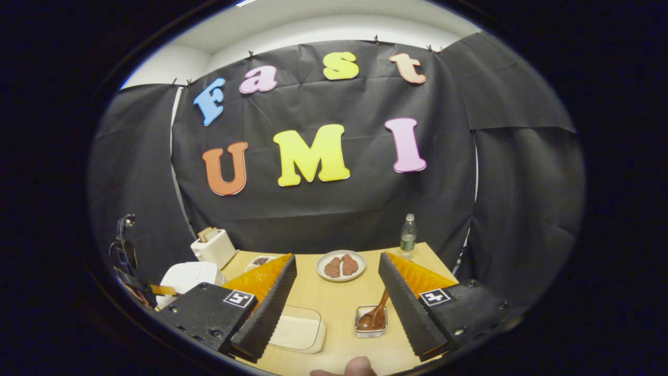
depth at the bottle at pixel [408, 235]	22.6 in
greater camera distance (the plate at pixel [341, 265], the spot at [204, 183])	The spot at [204, 183]
direct distance the plate at pixel [341, 265]–the spot at [225, 262]	22.1 in
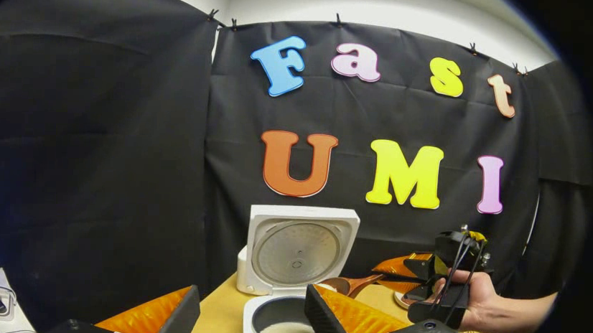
depth at the spot at [357, 323]	3.4 in
greater camera distance (the spot at [439, 141], the spot at [221, 313])	The spot at [439, 141]
direct distance the spot at [439, 141]–the spot at [211, 240]	45.0 in
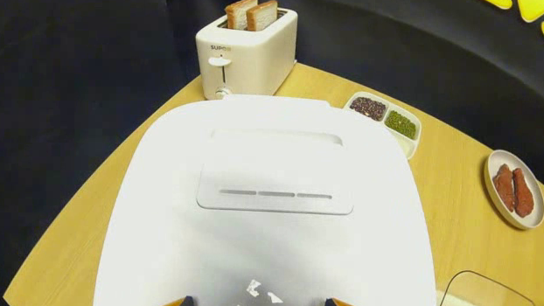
depth at the white rice cooker at pixel [270, 226]	6.6 in
greater camera distance (the spot at [376, 107], the toaster at pixel [247, 57])	The spot at [376, 107]
direct distance the white rice cooker at pixel [270, 226]–the toaster at pixel [247, 57]	11.6 in
